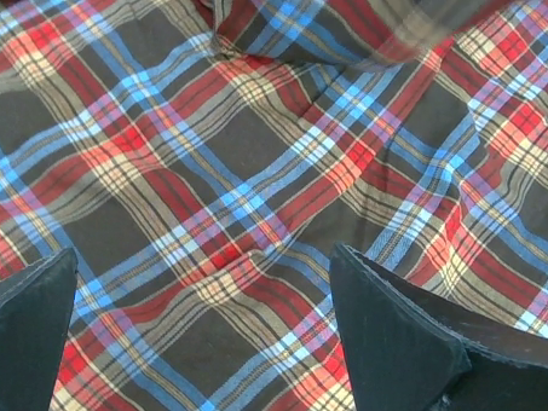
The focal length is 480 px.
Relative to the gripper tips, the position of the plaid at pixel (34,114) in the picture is higher.
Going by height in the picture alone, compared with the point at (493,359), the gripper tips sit higher.
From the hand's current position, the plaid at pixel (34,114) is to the left.
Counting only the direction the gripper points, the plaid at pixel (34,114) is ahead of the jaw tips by 187 millimetres.
